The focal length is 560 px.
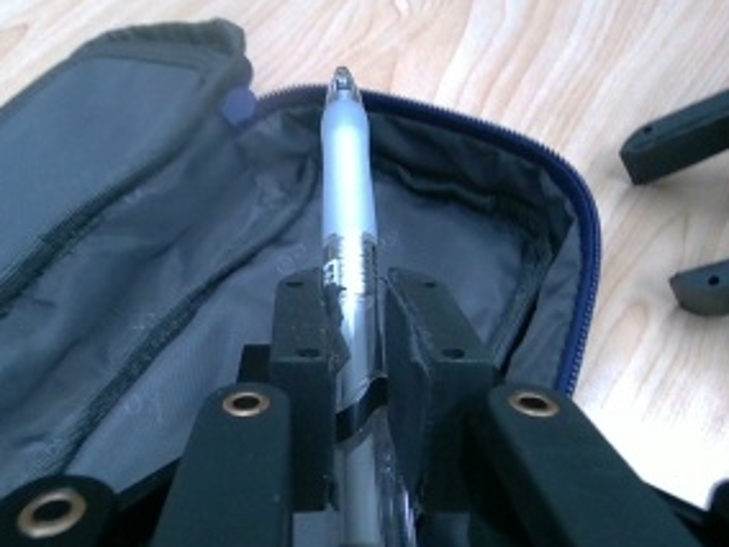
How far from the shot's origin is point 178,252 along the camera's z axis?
0.577 ft

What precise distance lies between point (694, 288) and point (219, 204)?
0.498 ft

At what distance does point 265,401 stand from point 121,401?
10.5cm

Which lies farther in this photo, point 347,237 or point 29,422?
point 29,422

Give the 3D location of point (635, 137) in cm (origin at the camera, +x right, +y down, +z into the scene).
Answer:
(9.8, -5.0, 21.7)

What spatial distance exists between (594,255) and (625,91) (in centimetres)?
15.5

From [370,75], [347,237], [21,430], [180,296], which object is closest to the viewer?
[347,237]

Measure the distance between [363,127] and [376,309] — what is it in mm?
60

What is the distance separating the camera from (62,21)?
0.257 meters

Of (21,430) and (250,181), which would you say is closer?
(21,430)

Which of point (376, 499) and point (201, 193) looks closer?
point (376, 499)

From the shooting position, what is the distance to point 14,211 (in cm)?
15.5

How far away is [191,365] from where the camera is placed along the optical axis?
163 mm

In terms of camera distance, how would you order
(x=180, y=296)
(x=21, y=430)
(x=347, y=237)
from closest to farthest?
(x=347, y=237) → (x=21, y=430) → (x=180, y=296)

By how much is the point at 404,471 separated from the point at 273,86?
7.89 inches

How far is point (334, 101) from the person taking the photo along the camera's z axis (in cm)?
15.2

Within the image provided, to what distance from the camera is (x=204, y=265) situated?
17.9 cm

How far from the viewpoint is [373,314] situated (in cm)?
10.5

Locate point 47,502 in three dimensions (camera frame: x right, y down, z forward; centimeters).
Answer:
(-3.3, 2.4, 5.4)

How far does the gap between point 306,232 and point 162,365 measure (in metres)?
0.066

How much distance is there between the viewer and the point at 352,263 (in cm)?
11.1

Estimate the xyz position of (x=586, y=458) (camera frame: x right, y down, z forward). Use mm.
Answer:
(24, 20, 63)

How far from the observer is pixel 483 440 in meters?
0.072
